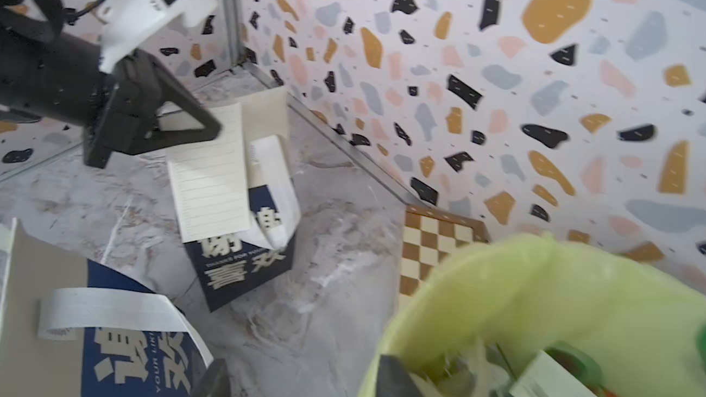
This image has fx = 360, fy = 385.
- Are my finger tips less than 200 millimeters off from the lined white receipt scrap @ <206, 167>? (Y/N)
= N
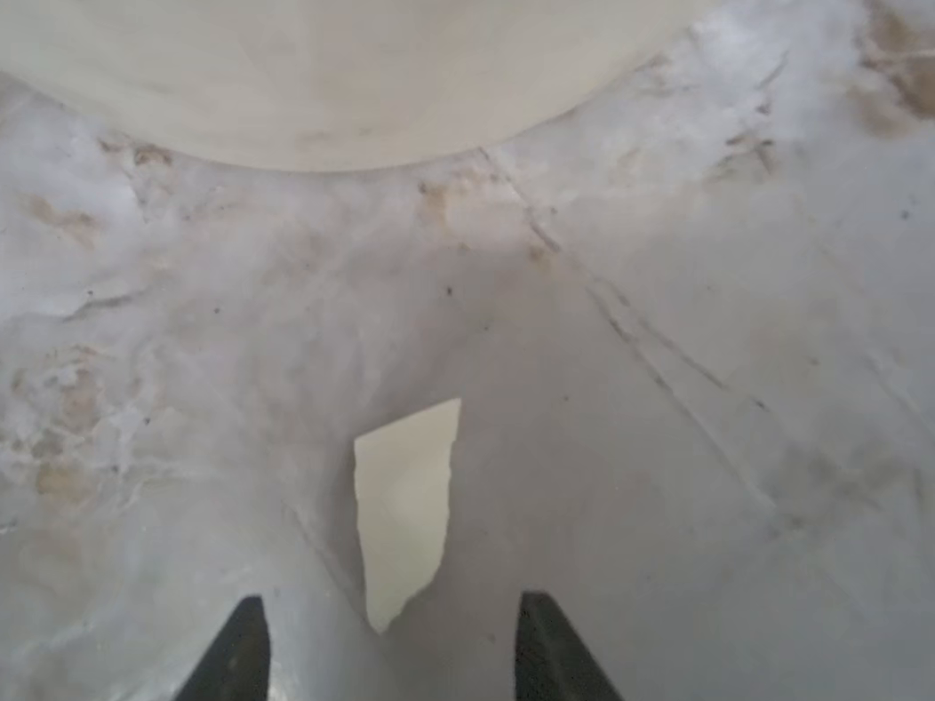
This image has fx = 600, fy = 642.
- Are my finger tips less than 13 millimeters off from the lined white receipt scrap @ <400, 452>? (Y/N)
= N
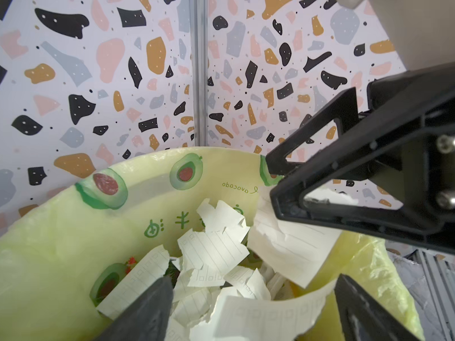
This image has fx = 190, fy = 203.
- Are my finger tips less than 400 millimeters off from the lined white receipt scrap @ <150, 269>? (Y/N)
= Y
